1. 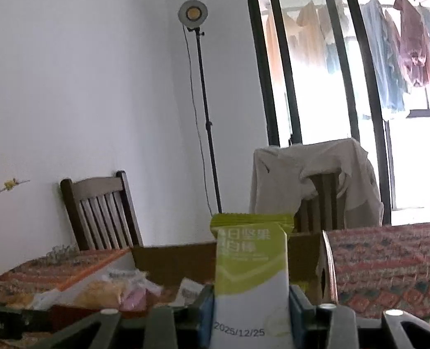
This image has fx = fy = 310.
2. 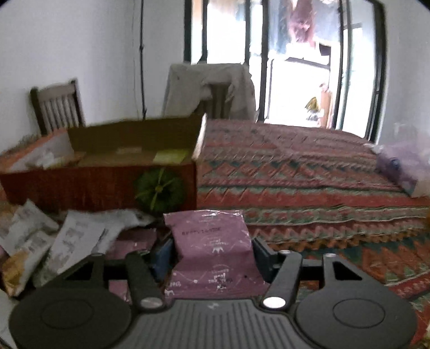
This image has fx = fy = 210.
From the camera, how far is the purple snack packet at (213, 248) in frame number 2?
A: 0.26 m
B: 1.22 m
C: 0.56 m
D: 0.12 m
D: 0.12 m
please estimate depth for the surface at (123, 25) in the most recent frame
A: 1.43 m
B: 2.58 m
A: 1.43 m
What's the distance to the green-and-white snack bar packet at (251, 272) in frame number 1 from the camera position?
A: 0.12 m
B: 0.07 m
A: 0.12 m
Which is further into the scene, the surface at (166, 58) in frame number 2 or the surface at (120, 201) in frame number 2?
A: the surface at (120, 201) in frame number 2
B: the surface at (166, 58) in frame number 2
B: the surface at (166, 58) in frame number 2
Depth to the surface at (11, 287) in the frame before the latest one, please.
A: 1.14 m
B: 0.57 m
B: 0.57 m
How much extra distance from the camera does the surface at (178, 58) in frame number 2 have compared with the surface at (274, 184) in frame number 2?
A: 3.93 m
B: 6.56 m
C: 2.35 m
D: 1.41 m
D: 1.41 m
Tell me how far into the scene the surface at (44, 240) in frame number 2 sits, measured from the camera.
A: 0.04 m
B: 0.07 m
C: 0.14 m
C: 0.14 m
